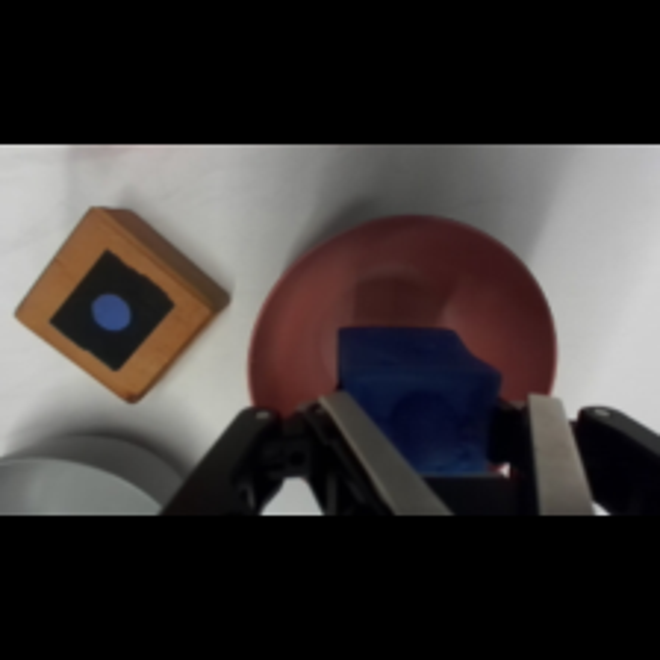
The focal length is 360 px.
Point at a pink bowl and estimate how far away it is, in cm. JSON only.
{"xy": [411, 272], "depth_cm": 24.0}
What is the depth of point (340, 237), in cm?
18.5
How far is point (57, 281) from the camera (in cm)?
20.6
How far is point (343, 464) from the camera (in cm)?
8.8
